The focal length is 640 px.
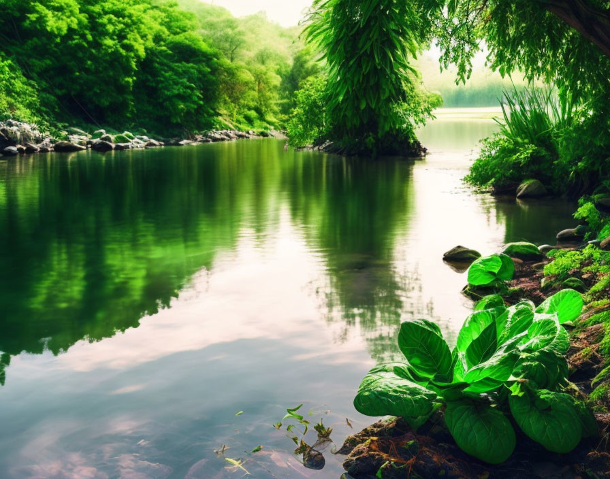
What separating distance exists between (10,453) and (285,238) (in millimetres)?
6724

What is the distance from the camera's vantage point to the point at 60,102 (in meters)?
48.3

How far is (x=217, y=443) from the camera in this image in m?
3.67

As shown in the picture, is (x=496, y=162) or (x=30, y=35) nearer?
(x=496, y=162)

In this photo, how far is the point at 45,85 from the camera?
4581 cm

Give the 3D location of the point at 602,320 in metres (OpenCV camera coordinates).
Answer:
(2.10, 0.58, 4.50)

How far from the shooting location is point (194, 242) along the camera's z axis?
9.72 m

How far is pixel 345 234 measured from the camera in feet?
34.0

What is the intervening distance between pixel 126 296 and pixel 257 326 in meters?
1.83

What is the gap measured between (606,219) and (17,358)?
7284 millimetres

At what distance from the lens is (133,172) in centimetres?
2200

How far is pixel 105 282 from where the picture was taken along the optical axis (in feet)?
24.2

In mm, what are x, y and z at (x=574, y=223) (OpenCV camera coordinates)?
(4589, -273, 10828)

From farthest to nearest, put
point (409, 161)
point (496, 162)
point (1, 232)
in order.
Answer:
point (409, 161) > point (496, 162) > point (1, 232)

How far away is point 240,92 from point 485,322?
69.3 metres

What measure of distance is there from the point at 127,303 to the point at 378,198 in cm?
942

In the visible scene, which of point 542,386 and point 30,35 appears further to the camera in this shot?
point 30,35

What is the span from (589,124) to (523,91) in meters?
8.04

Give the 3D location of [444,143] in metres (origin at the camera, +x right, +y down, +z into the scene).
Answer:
(8.73, -6.00, 39.84)

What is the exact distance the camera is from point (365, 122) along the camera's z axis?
6.18m

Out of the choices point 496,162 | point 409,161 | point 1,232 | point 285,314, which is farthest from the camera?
point 409,161

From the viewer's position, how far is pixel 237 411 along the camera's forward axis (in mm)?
4062

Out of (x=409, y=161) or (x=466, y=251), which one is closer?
(x=466, y=251)
